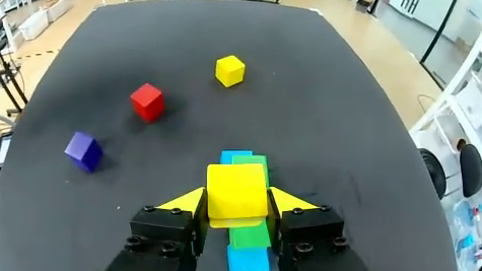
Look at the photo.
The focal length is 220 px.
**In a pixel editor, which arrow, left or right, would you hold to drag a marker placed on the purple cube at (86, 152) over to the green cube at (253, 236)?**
right

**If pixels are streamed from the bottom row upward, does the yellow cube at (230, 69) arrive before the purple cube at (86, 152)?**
no

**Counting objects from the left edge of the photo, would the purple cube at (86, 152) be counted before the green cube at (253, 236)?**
yes

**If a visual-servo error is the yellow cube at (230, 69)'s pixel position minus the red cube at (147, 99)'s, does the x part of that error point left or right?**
right

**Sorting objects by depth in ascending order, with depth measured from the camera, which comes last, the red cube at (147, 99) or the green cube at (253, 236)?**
the red cube

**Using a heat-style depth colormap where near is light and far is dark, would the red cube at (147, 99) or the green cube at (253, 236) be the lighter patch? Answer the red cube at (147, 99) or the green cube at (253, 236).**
the green cube

